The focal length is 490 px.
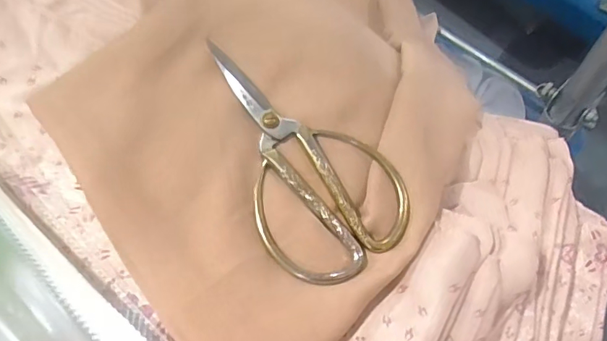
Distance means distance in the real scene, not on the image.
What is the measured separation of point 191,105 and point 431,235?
0.518 feet

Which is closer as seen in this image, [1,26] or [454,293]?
[454,293]

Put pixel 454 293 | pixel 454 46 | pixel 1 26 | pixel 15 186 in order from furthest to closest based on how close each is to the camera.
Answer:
pixel 454 46 > pixel 1 26 > pixel 15 186 > pixel 454 293

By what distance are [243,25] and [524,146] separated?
0.707 feet

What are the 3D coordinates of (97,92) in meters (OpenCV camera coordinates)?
(-0.122, -0.046, 0.293)

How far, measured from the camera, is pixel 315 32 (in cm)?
30.9

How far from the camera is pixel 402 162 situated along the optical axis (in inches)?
11.65

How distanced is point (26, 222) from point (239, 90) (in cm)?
13.7

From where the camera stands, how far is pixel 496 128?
1.199 ft

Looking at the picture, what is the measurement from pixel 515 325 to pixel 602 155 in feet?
1.891

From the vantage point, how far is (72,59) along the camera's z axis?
0.312 meters

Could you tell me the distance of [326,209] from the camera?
0.278 m

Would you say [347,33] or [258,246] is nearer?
[258,246]

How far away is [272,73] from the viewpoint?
299mm

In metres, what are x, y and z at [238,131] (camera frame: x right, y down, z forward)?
(-0.038, -0.022, 0.286)

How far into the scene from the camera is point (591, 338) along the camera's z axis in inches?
12.91

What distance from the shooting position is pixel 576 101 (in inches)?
17.36

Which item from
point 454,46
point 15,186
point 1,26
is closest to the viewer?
point 15,186

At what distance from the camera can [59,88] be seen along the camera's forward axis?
29.7 cm

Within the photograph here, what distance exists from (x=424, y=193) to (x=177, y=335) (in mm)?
158

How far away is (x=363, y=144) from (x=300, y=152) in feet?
0.127

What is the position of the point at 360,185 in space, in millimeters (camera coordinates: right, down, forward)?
(34, 9, 290)

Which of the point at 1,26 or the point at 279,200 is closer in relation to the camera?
the point at 279,200
